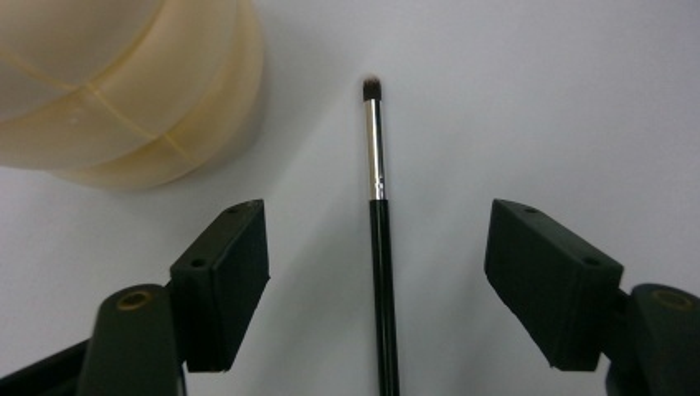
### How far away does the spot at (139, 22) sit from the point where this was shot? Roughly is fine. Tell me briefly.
That's 8 centimetres.

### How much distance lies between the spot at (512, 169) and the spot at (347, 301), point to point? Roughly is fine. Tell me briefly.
It's about 8 centimetres.

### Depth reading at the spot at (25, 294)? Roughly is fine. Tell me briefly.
It's roughly 14 centimetres from the lens.

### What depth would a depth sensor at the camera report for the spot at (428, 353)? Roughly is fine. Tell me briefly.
Depth: 14 centimetres.

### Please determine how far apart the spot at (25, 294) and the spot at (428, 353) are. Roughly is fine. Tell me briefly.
Roughly 16 centimetres in a straight line.

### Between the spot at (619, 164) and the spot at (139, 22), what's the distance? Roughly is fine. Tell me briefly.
17 centimetres

